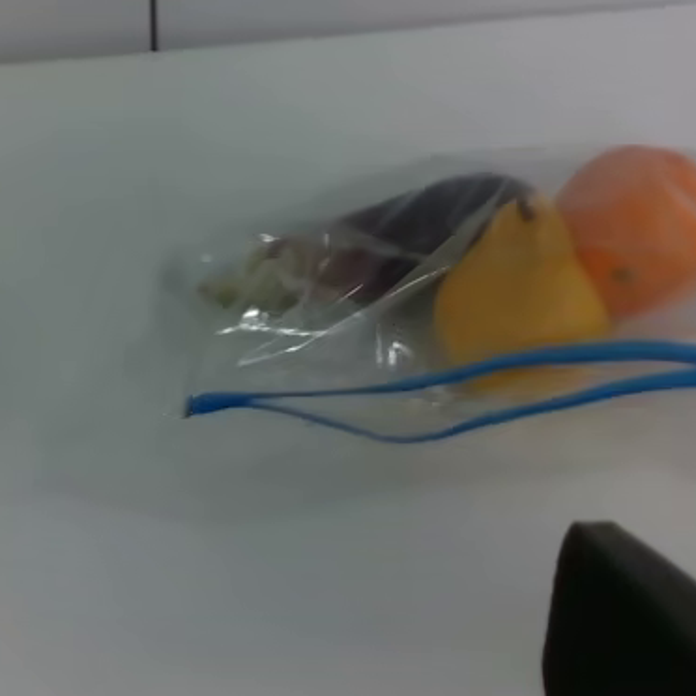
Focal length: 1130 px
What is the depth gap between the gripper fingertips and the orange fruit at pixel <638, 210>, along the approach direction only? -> 36.0 cm
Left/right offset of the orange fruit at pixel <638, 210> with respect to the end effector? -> Right by 18.2 cm
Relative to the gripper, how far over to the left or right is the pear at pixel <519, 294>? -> Right by 13.1 cm
